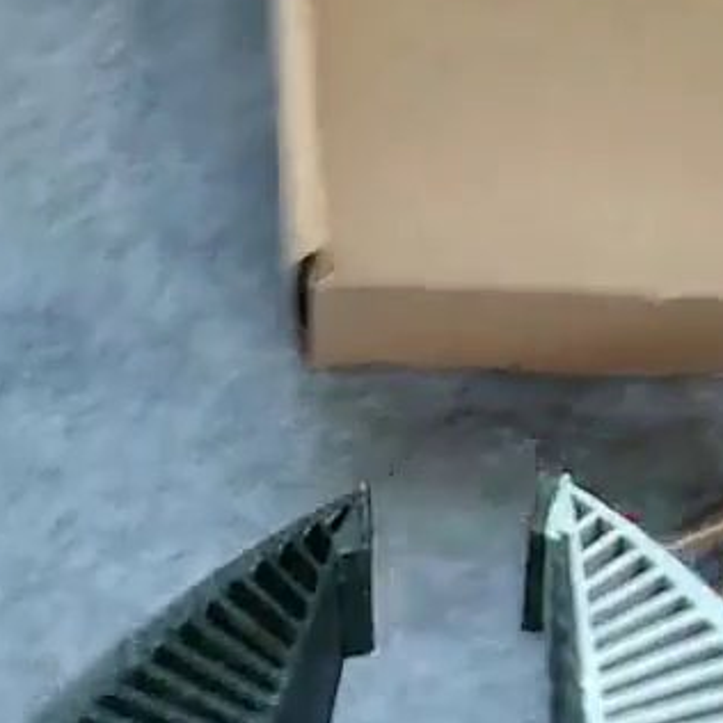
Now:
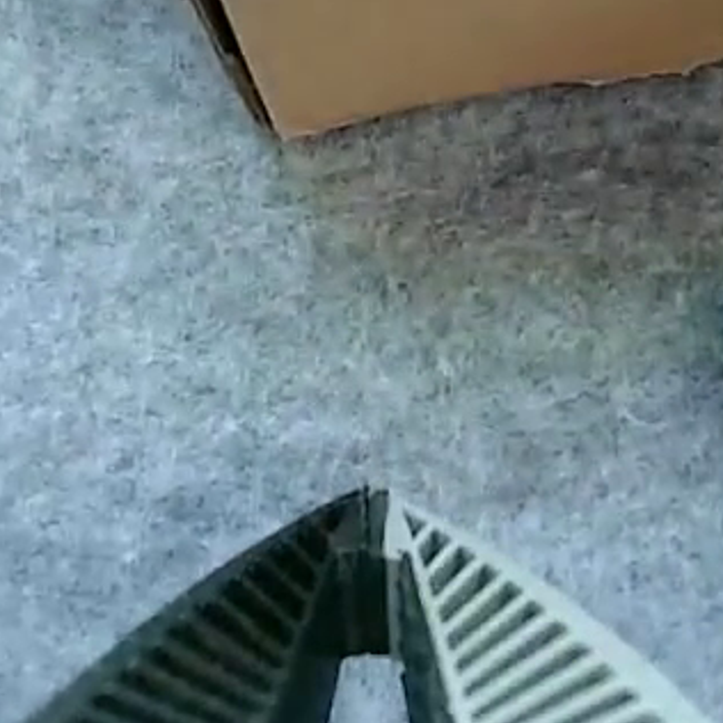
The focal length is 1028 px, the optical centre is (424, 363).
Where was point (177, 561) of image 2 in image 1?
hidden
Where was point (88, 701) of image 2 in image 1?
on the gripper
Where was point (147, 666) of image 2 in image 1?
on the gripper
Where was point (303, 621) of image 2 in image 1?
on the gripper
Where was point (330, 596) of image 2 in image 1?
on the gripper
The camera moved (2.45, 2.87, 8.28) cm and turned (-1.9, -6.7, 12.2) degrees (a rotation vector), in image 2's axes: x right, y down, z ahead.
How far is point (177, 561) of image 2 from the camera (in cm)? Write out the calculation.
Match in image 1: hidden, so can't triangulate
Depth ≈ 14.6 cm
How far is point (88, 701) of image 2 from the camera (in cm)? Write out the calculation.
Match in image 1: it moves with the camera, so can't triangulate
Depth ≈ 8.8 cm
